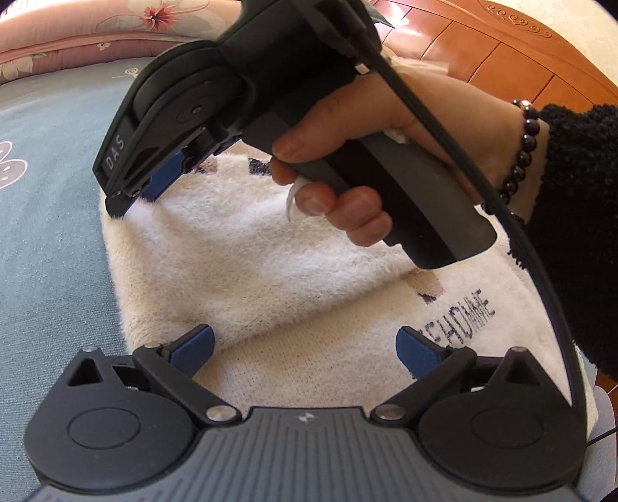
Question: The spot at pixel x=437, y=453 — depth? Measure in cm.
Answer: 4.3 cm

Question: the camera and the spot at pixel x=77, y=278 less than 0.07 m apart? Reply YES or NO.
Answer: NO

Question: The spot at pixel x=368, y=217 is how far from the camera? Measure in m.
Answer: 0.118 m

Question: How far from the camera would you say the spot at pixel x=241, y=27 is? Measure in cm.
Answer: 6.6 cm

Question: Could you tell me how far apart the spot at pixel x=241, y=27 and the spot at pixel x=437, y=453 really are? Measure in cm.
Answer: 12.3 cm

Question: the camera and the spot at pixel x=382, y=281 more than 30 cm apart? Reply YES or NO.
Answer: NO

